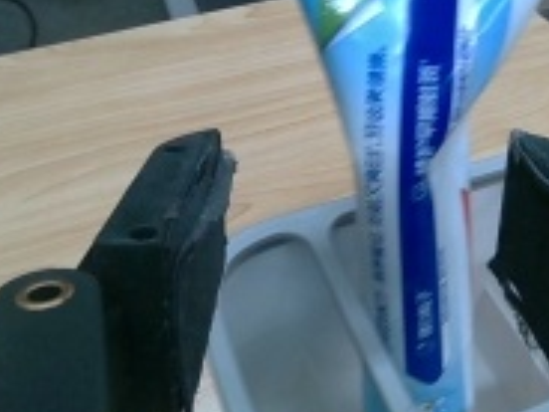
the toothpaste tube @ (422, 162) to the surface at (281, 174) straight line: 21.8 centimeters
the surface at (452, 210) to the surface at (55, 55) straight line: 34.3 centimeters
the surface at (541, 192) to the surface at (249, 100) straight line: 30.8 centimeters
